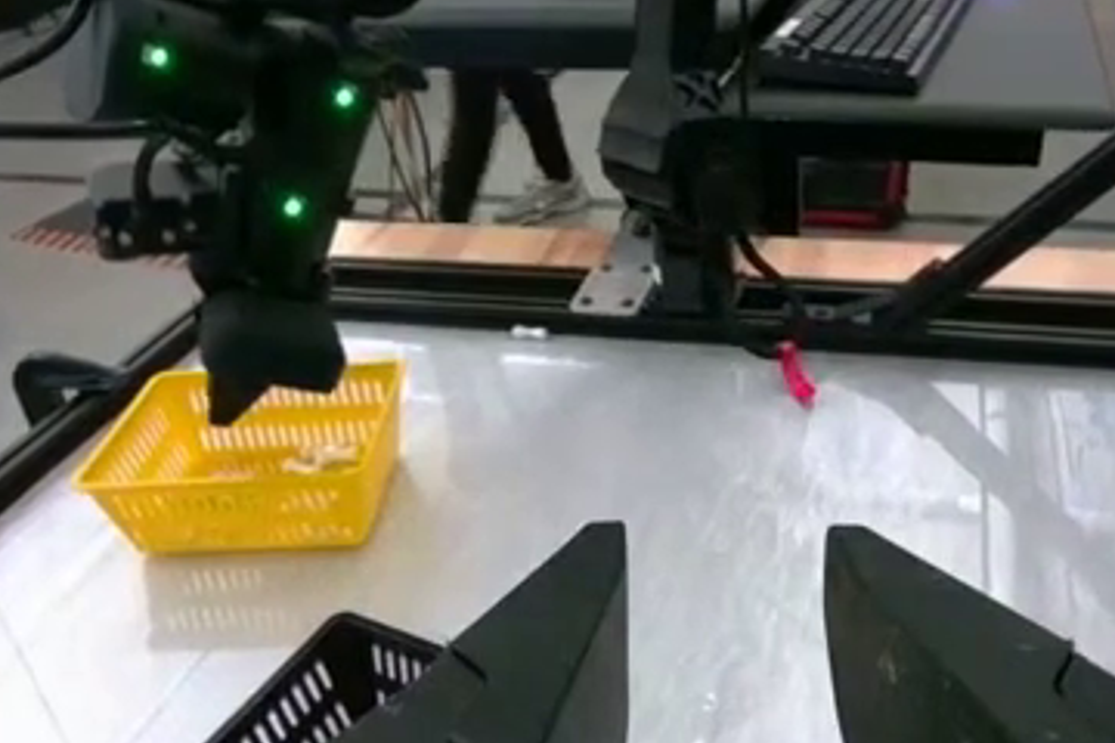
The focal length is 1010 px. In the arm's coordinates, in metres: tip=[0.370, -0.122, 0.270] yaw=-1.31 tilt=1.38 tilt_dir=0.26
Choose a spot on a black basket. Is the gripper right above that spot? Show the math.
Black basket: pixel (363, 660)
Where the gripper would land: below the image
Gap right in the image ≈ -0.128 m
Gap up in the image ≈ 0.218 m
Image right, in the arm's axes = (cos(yaw), sin(yaw)) = (cos(-1.31), sin(-1.31)) = (0.258, -0.966)
Image up, in the arm's axes = (-sin(yaw), cos(yaw)) = (0.966, 0.258)
Move = gap right × image right + gap up × image up = -0.128 × (0.258, -0.966) + 0.218 × (0.966, 0.258) = (0.178, 0.180) m
Goal = tip + move = (0.370, -0.122) + (0.178, 0.180) = (0.548, 0.058) m
Length of the move = √(0.178² + 0.180²) = 0.253 m
Lined up (within 0.02 m)? 0.253 ≥ 0.02, so no
